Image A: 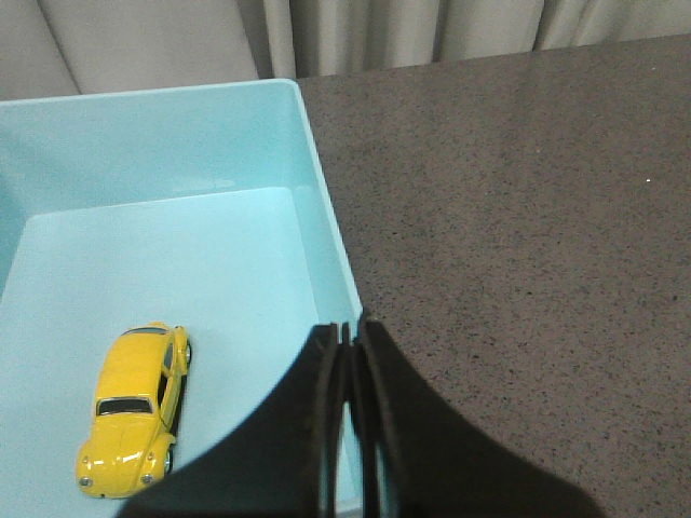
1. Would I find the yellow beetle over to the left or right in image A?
left
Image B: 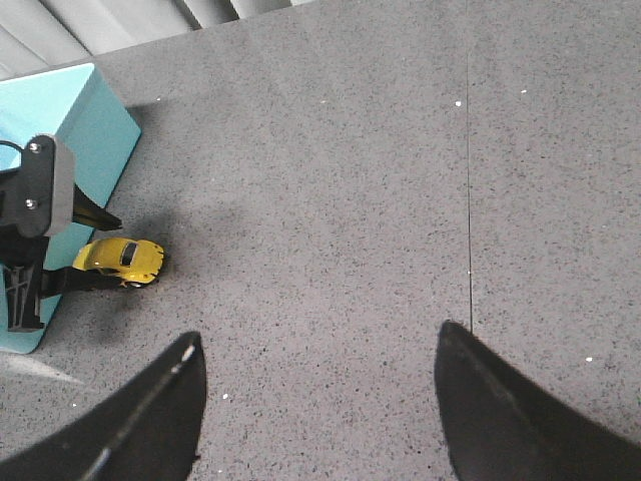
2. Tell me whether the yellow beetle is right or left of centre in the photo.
left
